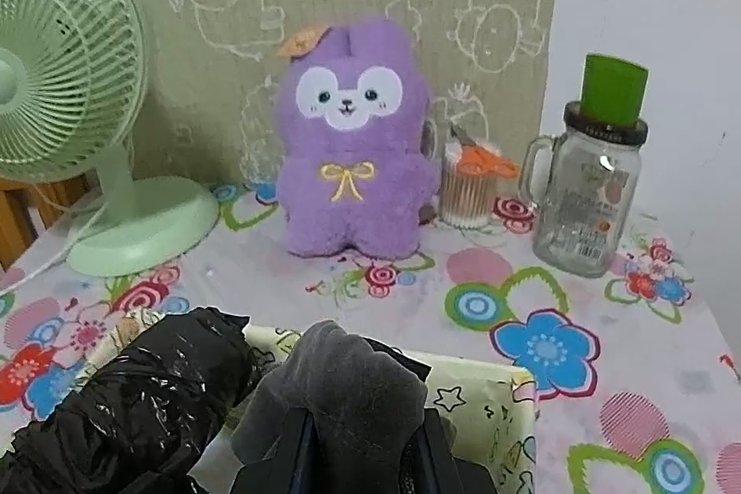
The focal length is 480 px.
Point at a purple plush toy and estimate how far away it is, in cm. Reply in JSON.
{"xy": [349, 113], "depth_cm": 37.5}
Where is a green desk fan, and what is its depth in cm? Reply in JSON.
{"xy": [36, 31], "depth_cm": 23.1}
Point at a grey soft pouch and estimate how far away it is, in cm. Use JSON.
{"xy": [363, 396], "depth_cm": 10.7}
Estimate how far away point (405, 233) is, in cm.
40.3
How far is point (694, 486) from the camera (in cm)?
23.5
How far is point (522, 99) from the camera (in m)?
0.44
